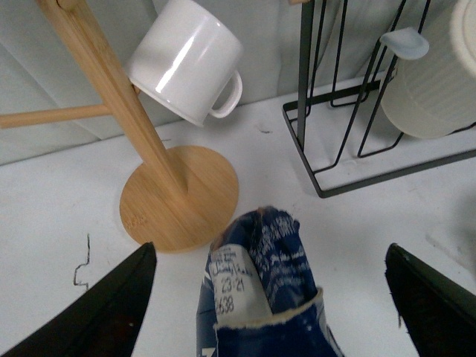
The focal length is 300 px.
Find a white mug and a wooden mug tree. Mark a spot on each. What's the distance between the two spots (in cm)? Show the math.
White mug: at (184, 62), depth ~ 19.4 cm
Wooden mug tree: at (179, 198), depth ~ 29.9 cm
Offset in the image plane ~ 9.7 cm
Depth offset = 29.9 - 19.4 = 10.5 cm
Straight-line distance = sqrt(offset in the image plane**2 + depth offset**2) = sqrt(9.7**2 + 10.5**2) = 14.3 cm
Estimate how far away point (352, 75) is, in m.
0.363
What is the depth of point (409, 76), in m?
0.212
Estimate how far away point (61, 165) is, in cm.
36.6
